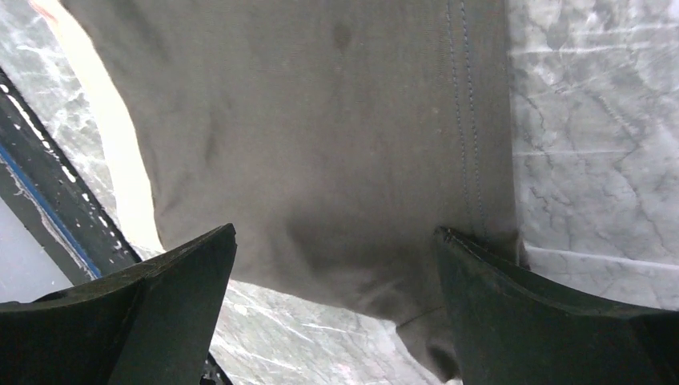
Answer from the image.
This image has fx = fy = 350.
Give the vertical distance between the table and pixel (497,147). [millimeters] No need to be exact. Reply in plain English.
It's 0 millimeters up.

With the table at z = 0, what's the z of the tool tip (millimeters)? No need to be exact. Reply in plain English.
I'd estimate 21 millimeters.

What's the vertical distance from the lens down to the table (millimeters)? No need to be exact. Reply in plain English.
It's 133 millimeters up.

